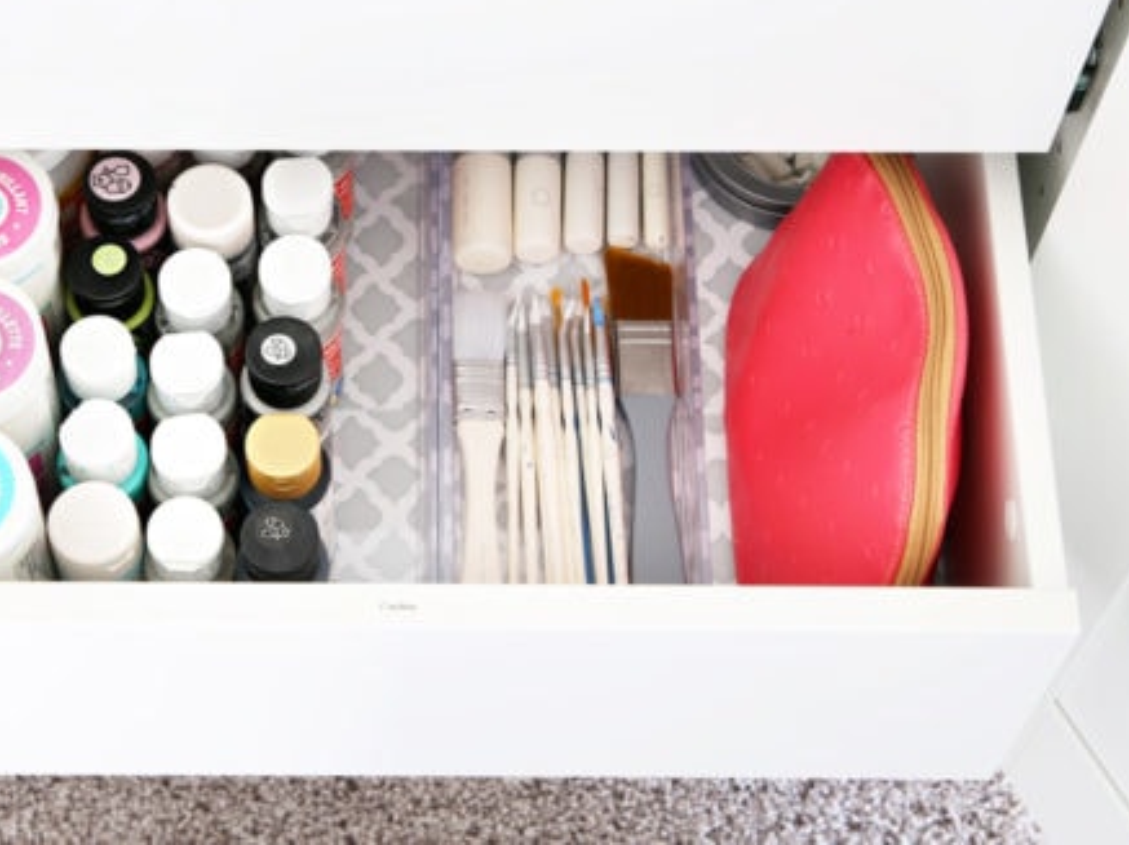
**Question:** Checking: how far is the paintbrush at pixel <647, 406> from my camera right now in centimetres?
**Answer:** 140

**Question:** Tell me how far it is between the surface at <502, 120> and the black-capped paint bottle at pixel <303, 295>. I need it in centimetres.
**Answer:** 13

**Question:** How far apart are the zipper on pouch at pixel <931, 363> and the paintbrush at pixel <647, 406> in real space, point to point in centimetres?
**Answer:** 19

